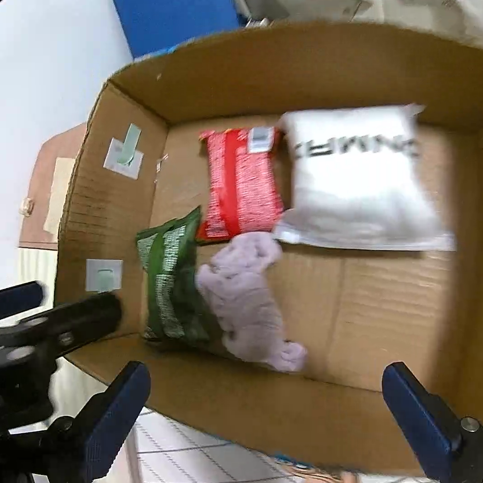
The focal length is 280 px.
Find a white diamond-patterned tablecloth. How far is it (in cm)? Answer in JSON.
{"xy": [231, 479], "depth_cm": 25.4}
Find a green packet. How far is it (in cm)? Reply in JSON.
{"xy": [172, 284], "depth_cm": 20.5}
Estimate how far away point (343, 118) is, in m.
0.16
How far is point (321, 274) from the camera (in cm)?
21.7
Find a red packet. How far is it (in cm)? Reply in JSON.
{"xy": [242, 185], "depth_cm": 20.1}
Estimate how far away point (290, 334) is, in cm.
22.5
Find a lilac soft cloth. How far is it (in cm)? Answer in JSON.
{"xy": [245, 302], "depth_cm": 19.5}
